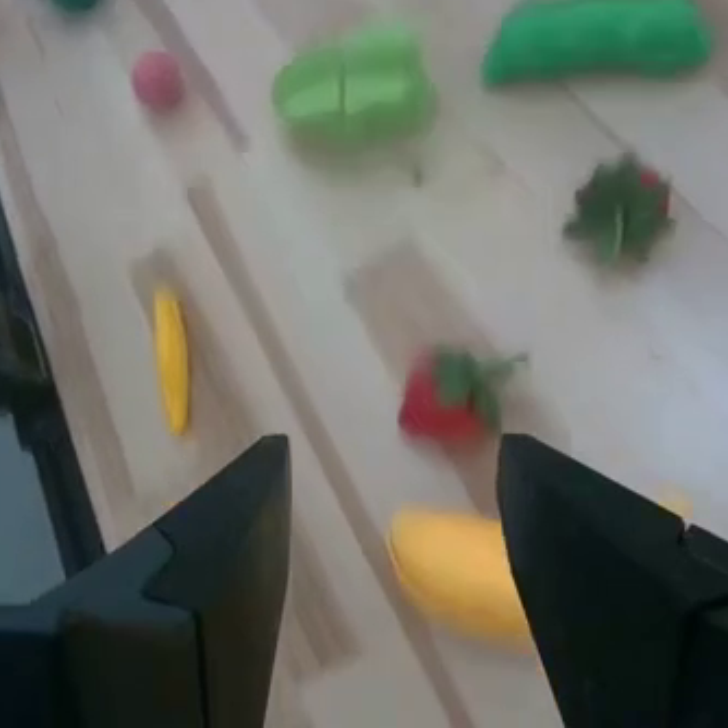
Which side, right or left, should the arm veer to deliberately nudge the yellow banana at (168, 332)?
A. right
B. left
B. left
Assuming the lens faces south, is the green pod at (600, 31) west or east of the strawberry at (450, 408)?
A. west
B. east
A. west
A crop window is centered on the strawberry at (450, 408). To re-center it on the yellow banana, which way should it slide, right or left?
A. right
B. left
B. left
If the robot was trying to centre the green pod, did its aim overshoot to the left?
A. no
B. yes
B. yes
